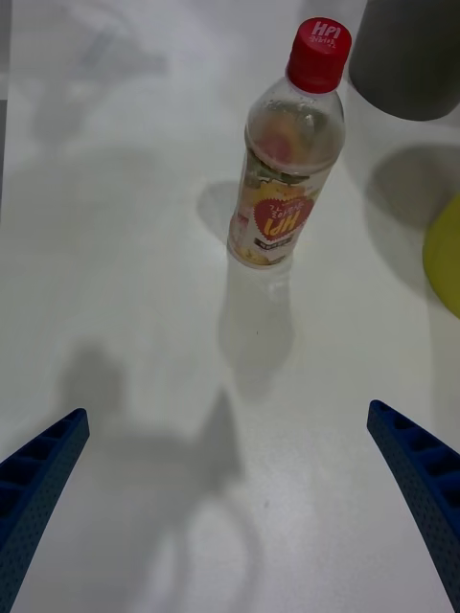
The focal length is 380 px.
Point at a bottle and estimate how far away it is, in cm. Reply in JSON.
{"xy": [291, 141], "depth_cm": 23.2}
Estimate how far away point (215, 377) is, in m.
0.33
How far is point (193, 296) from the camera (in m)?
0.36
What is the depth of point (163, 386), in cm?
32.4
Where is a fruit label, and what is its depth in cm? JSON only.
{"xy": [268, 215], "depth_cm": 29.5}
